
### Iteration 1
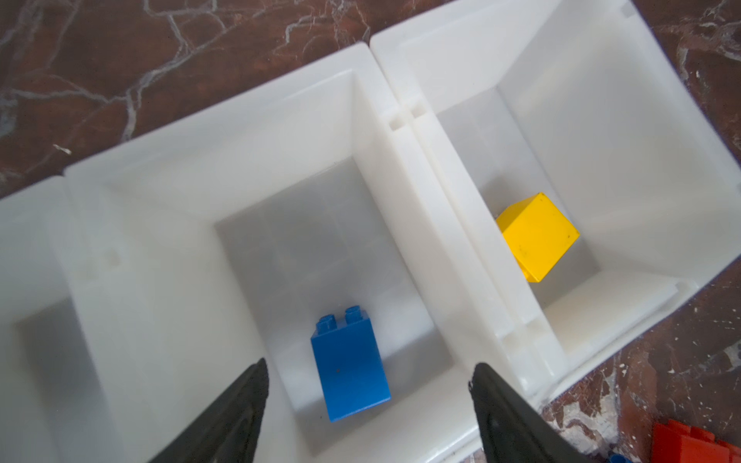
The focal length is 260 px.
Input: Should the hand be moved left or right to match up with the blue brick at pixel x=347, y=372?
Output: left

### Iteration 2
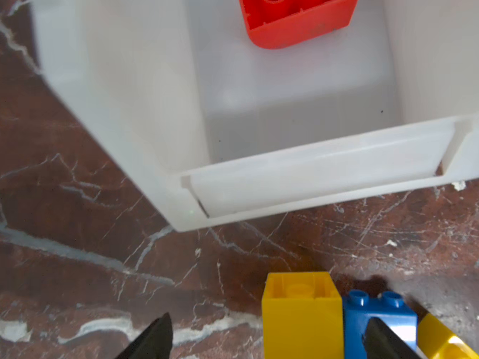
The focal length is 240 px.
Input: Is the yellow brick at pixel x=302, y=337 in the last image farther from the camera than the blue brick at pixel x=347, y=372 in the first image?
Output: no

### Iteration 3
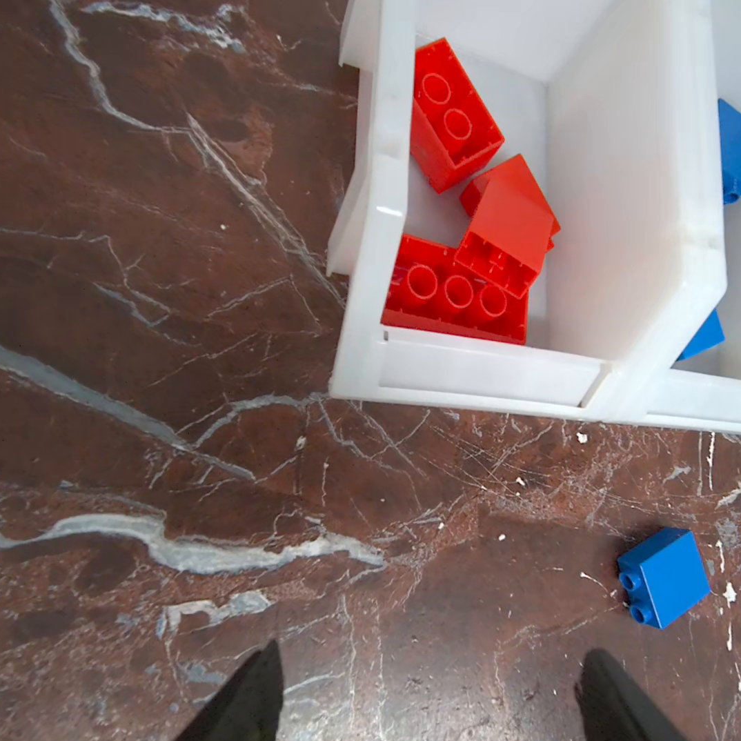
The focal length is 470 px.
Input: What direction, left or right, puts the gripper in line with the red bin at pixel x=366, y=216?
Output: left
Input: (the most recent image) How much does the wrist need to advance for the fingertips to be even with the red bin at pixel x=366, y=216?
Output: 6.9 centimetres
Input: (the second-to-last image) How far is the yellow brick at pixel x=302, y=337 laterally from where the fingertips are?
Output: right by 1.4 centimetres
